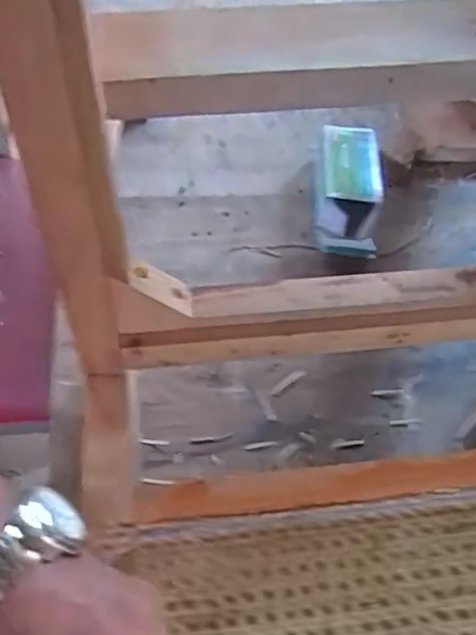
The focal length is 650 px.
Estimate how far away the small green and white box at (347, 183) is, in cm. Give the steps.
Edge pixels: (353, 127), (344, 255)
Actual size: about 15.5 cm
Apparent size = sqrt((353 - 344)^2 + (255 - 127)^2) = 128 px
Depth = focal length * actual size / apparent size = 650 * 15.5 / 128 = 78.7 cm
